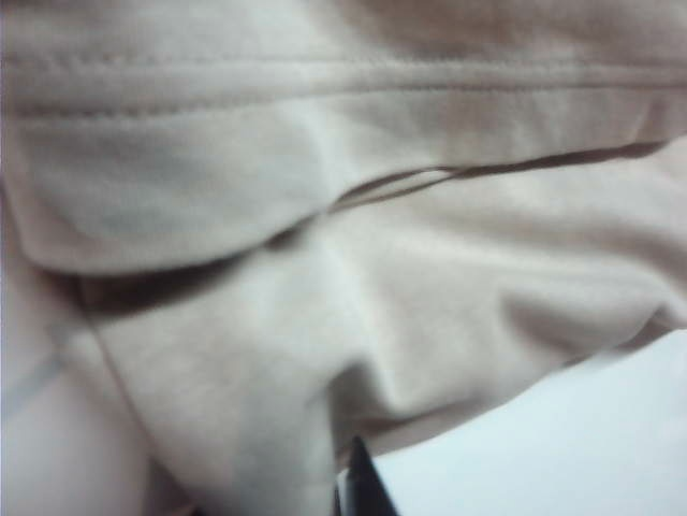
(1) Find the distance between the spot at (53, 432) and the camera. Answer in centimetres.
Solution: 9.0 centimetres
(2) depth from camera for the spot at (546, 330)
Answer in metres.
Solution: 0.133 metres
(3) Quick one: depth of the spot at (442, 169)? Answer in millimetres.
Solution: 124 millimetres
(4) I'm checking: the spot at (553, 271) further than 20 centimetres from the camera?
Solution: no
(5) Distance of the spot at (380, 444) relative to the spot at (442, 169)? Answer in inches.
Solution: 2.7 inches
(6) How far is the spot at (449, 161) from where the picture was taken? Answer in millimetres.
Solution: 121 millimetres
